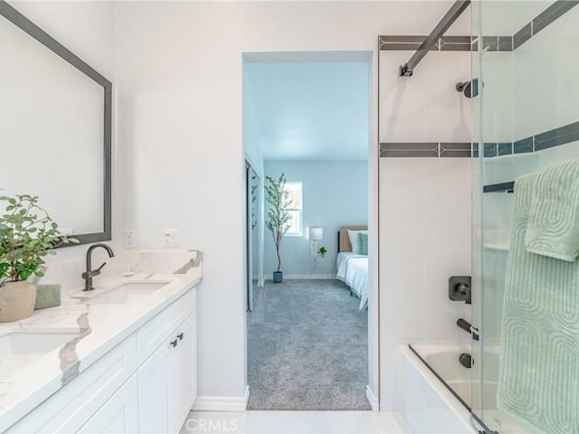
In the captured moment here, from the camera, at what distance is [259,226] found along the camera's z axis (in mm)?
4953

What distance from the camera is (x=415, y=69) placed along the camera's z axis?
175 cm

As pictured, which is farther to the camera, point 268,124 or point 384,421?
point 268,124

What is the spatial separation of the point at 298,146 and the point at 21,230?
414 cm

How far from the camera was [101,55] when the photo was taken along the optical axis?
167 cm

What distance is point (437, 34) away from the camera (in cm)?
143

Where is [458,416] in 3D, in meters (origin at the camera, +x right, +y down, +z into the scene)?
(0.73, 0.86, 1.19)

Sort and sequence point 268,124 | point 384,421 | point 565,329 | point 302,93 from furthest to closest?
1. point 268,124
2. point 302,93
3. point 384,421
4. point 565,329

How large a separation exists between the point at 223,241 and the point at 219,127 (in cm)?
74

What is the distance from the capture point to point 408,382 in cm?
163

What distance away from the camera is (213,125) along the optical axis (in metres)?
1.77

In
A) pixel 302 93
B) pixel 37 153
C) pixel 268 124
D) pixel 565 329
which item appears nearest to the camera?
pixel 565 329

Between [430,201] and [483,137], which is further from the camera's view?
[430,201]

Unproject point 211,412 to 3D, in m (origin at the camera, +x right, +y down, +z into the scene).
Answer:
(-0.49, 1.23, 1.72)

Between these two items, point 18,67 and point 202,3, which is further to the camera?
point 202,3

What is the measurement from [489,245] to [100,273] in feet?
6.58

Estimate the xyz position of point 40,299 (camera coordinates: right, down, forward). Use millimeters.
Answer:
(-1037, 341, 1129)

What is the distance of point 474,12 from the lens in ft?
4.23

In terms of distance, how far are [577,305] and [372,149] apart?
1261 millimetres

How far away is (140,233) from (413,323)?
1.86 meters

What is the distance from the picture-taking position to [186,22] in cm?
176

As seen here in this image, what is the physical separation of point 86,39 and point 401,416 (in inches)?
115

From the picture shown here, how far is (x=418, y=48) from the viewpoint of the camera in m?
1.72
